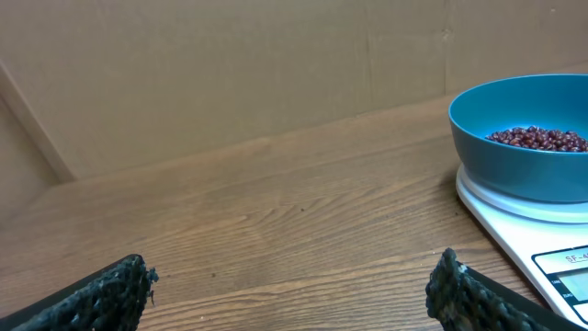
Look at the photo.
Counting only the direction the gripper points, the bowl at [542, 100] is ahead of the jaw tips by 25.8 cm.
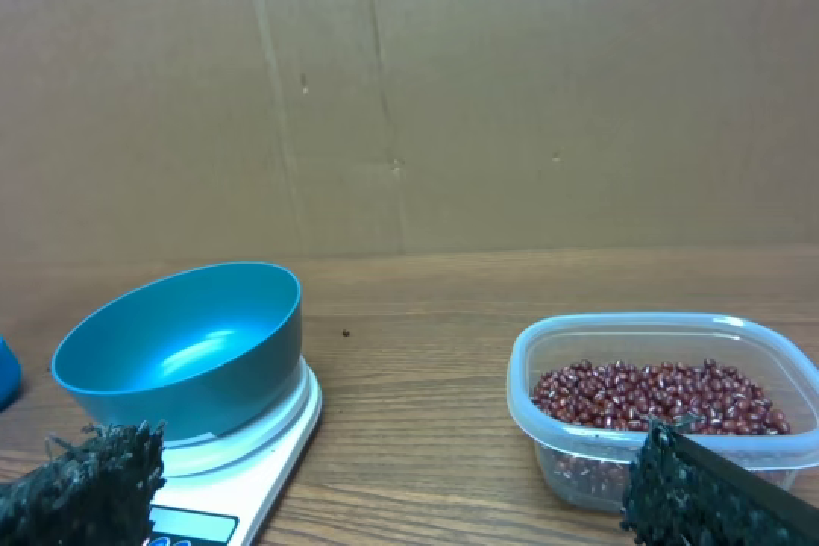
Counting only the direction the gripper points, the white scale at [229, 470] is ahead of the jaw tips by 16.0 cm.
